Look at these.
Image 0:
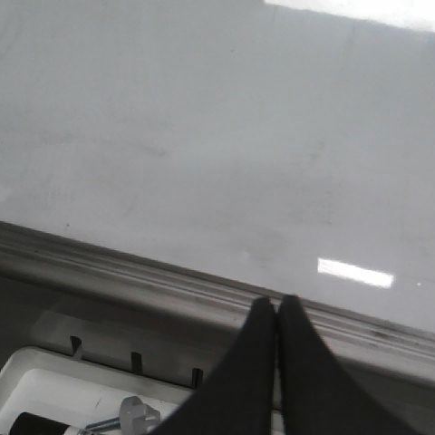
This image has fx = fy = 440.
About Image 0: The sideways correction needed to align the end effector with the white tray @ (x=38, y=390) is 15.4 cm left.
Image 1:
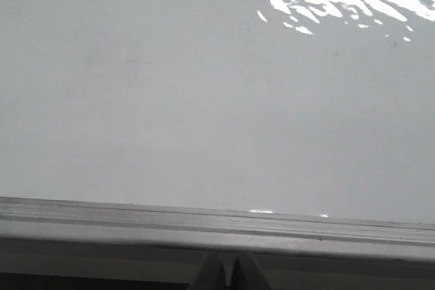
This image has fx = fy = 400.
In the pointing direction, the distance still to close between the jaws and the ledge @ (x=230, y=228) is 7.4 cm.
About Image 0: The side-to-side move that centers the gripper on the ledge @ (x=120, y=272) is 6.3 cm left.
